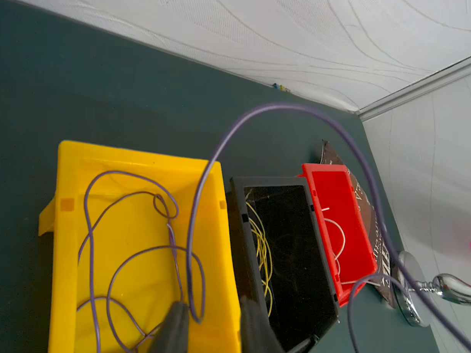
[request] Left/right offset of the yellow bin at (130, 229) with respect to the end effector in cm? Count left as positive.
[reply] 7.4
[request] How far is the yellow bin in front of your fingers, counting only the direction they point in cm?
[reply] 12.0
